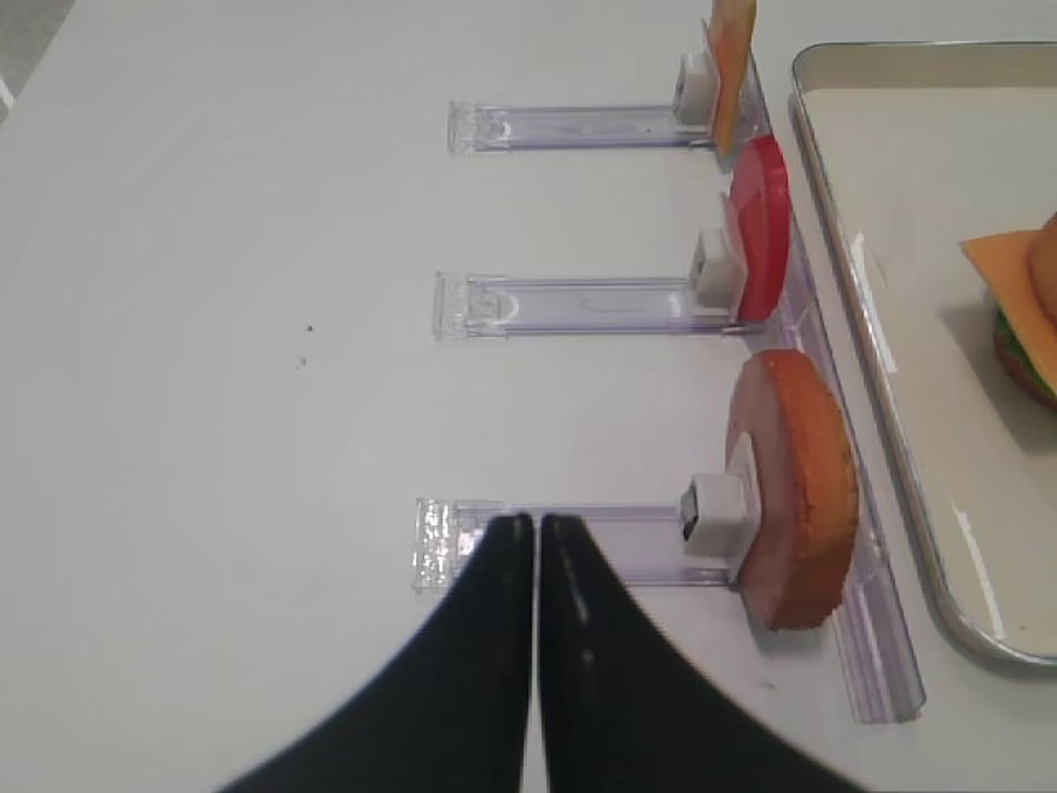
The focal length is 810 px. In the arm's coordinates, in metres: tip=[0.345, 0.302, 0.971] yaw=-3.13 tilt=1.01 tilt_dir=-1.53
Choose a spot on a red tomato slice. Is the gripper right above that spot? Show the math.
Red tomato slice: pixel (758, 223)
Where the gripper would land: (561, 778)
Error right in the image ≈ 0.092 m
Error up in the image ≈ 0.200 m
Image right, in the arm's axes = (cos(yaw), sin(yaw)) = (cos(-3.13), sin(-3.13)) = (-1.000, -0.012)
Image up, in the arm's axes = (-sin(yaw), cos(yaw)) = (0.012, -1.000)
Move = error right × image right + error up × image up = 0.092 × (-1.000, -0.012) + 0.200 × (0.012, -1.000) = (-0.090, -0.201) m
Goal = tip + move = (0.345, 0.302) + (-0.090, -0.201) = (0.255, 0.101) m
Length of the move = √((-0.090)² + (-0.201)²) = 0.220 m
Lined up (within 0.02 m)? 0.220 ≥ 0.02, so no
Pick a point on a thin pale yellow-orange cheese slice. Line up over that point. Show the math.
Thin pale yellow-orange cheese slice: pixel (730, 50)
Where the gripper would land: (561, 778)
Error right in the image ≈ 0.099 m
Error up in the image ≈ 0.321 m
Image right, in the arm's axes = (cos(yaw), sin(yaw)) = (cos(-3.13), sin(-3.13)) = (-1.000, -0.012)
Image up, in the arm's axes = (-sin(yaw), cos(yaw)) = (0.012, -1.000)
Move = error right × image right + error up × image up = 0.099 × (-1.000, -0.012) + 0.321 × (0.012, -1.000) = (-0.095, -0.322) m
Goal = tip + move = (0.345, 0.302) + (-0.095, -0.322) = (0.250, -0.020) m
Length of the move = √((-0.095)² + (-0.322)²) = 0.336 m
Already lined up (within 0.02 m)? 0.336 ≥ 0.02, so no
